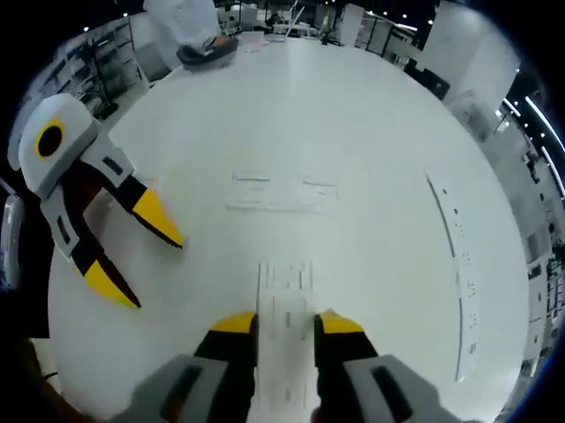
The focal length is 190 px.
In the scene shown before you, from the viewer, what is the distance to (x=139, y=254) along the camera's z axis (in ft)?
0.433

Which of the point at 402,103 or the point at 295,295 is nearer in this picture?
the point at 295,295

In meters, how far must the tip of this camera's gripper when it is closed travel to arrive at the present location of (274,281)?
0.024

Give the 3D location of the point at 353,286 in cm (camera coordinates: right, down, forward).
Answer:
(5.6, 5.2, 13.9)

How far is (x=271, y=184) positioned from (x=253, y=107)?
158 millimetres

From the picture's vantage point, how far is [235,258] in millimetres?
142

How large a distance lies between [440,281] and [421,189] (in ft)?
0.409

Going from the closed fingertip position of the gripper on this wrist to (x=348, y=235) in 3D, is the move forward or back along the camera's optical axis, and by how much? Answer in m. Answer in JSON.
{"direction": "forward", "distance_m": 0.031}

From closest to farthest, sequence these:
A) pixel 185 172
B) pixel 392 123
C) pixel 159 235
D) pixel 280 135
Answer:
pixel 159 235 < pixel 185 172 < pixel 280 135 < pixel 392 123

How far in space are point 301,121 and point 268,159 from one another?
9.4 cm

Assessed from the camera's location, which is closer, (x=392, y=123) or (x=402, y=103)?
(x=392, y=123)

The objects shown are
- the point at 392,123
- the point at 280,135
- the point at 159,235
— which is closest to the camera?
the point at 159,235

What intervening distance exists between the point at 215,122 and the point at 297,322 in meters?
0.255

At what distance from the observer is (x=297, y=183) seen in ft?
0.586

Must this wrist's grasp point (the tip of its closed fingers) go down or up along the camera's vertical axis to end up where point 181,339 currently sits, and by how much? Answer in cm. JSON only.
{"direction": "down", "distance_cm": 3.5}

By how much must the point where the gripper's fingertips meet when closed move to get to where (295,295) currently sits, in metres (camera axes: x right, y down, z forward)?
(-0.003, -0.001, 0.005)

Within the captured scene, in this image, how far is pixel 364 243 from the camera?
0.514 ft

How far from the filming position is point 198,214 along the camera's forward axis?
0.155m

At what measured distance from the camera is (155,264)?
131 millimetres

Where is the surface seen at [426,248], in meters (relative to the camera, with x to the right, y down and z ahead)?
(0.157, 0.027, 0.161)

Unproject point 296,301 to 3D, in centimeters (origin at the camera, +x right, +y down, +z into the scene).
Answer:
(0.9, 5.9, 13.1)

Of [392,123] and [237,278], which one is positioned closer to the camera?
[237,278]

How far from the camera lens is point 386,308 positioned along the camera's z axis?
13.1 cm

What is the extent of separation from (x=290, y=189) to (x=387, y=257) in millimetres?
114

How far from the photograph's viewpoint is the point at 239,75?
0.309 metres

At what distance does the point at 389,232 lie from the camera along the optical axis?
0.539 feet

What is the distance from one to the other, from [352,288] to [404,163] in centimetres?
19.9
